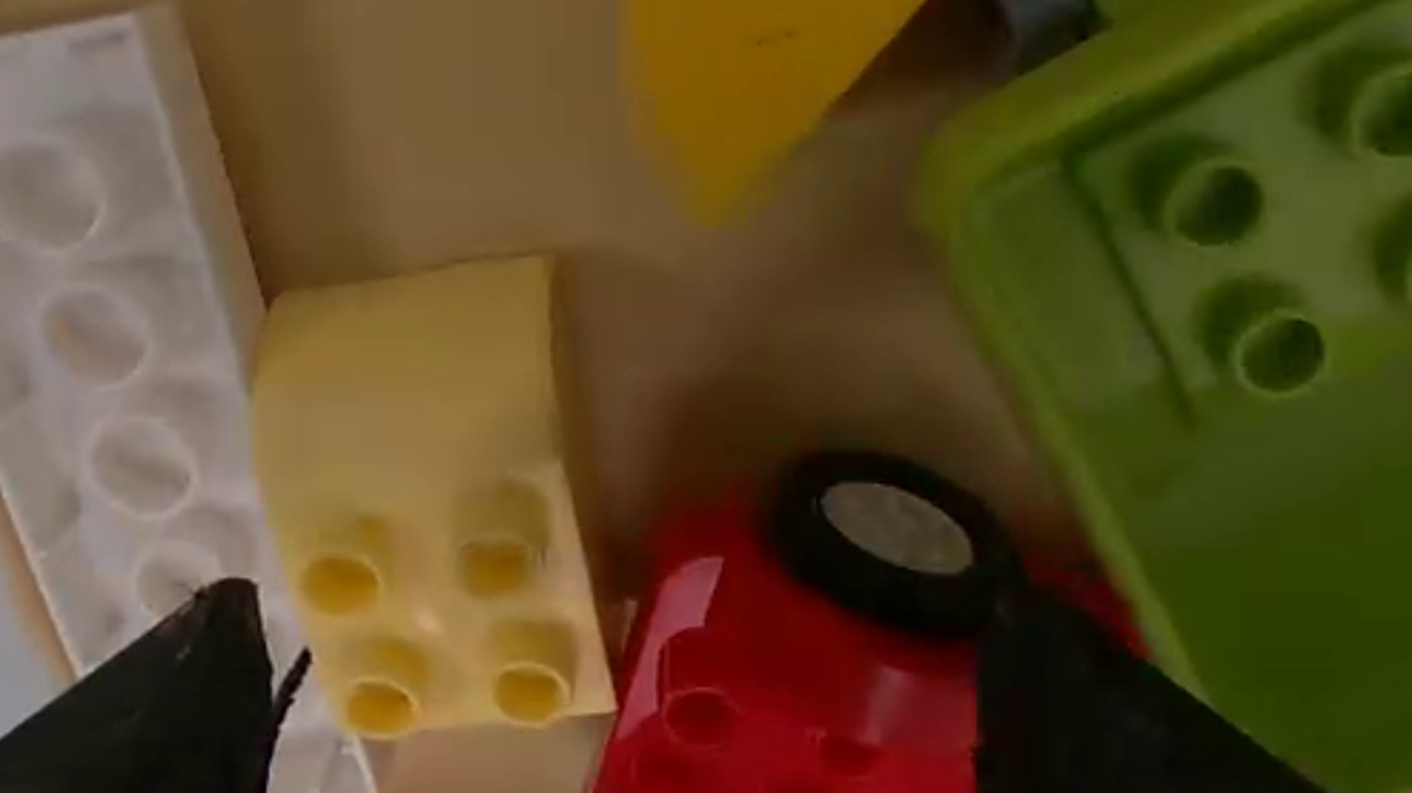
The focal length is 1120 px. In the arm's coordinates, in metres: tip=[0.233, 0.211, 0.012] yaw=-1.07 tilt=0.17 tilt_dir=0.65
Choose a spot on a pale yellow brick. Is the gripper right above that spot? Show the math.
Pale yellow brick: pixel (422, 433)
Spot straight below the gripper: (625, 426)
Offset right in the image ≈ -0.020 m
Offset up in the image ≈ 0.009 m
Image right, in the arm's axes = (cos(yaw), sin(yaw)) = (cos(-1.07), sin(-1.07)) = (0.480, -0.877)
Image up, in the arm's axes = (-sin(yaw), cos(yaw)) = (0.877, 0.480)
Move = offset right * image right + offset up * image up = -0.020 * (0.480, -0.877) + 0.009 * (0.877, 0.480) = (-0.002, 0.022) m
Target = tip + move = (0.233, 0.211) + (-0.002, 0.022) = (0.231, 0.233) m
Length of the move = sqrt((-0.002)^2 + 0.022^2) = 0.022 m
Lined up (within 0.02 m)? 0.022 >= 0.02, so no
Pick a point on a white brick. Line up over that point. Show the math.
White brick: pixel (87, 319)
Spot straight below the gripper: (625, 426)
Offset right in the image ≈ -0.058 m
Offset up in the image ≈ 0.018 m
Image right, in the arm's axes = (cos(yaw), sin(yaw)) = (cos(-1.07), sin(-1.07)) = (0.480, -0.877)
Image up, in the arm's axes = (-sin(yaw), cos(yaw)) = (0.877, 0.480)
Move = offset right * image right + offset up * image up = -0.058 * (0.480, -0.877) + 0.018 * (0.877, 0.480) = (-0.012, 0.060) m
Target = tip + move = (0.233, 0.211) + (-0.012, 0.060) = (0.221, 0.271) m
Length of the move = sqrt((-0.012)^2 + 0.060^2) = 0.061 m
Lined up already (within 0.02 m)? 0.061 >= 0.02, so no
